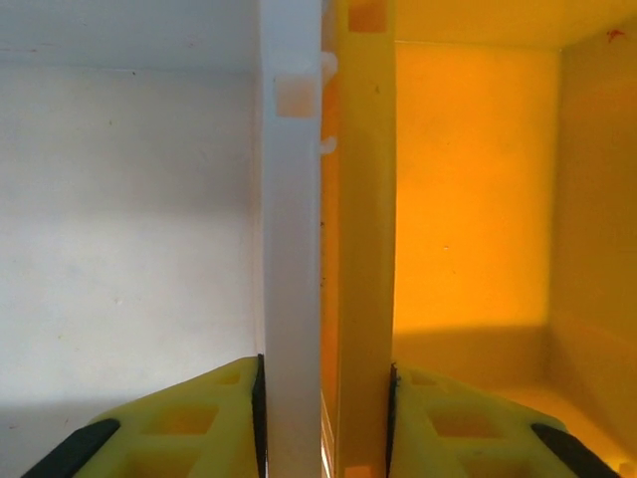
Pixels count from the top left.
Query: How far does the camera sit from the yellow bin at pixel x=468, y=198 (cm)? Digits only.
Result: 15.3
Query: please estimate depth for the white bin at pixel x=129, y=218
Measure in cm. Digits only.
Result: 13.2
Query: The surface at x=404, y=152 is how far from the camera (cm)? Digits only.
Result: 14.5
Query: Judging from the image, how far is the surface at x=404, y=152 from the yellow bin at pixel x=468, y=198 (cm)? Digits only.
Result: 3.2
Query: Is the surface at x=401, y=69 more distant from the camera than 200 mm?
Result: no
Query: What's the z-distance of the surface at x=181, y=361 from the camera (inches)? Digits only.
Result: 5.7
